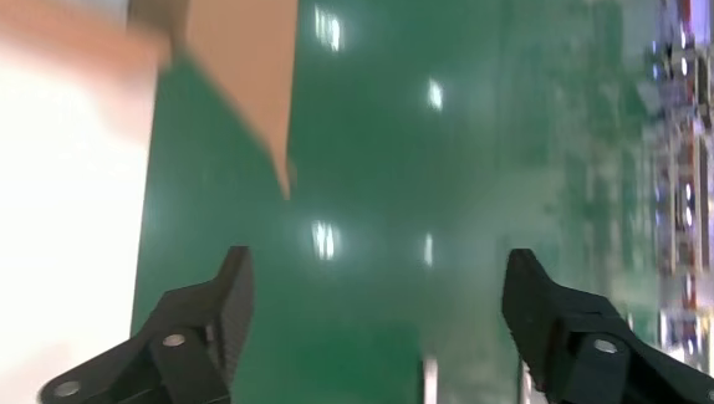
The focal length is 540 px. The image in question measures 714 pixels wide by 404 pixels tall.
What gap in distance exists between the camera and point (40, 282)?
0.865 feet

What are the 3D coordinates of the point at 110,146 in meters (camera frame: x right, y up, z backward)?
(-0.134, 0.030, -0.296)

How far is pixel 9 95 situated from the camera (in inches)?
10.22

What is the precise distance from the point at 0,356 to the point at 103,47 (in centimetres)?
16.1

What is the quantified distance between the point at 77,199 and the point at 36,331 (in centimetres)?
6.9

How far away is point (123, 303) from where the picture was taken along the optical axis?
297 mm

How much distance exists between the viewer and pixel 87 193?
0.936ft

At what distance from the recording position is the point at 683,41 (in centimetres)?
475.5

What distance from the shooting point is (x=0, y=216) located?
9.95 inches

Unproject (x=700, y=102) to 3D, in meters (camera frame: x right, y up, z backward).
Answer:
(2.846, 0.817, -4.575)

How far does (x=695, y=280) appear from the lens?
4504mm

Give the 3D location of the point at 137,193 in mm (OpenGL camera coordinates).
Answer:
(-125, 5, -307)

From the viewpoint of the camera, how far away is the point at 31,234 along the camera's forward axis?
263mm

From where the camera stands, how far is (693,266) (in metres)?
4.495

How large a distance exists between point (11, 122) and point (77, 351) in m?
0.119
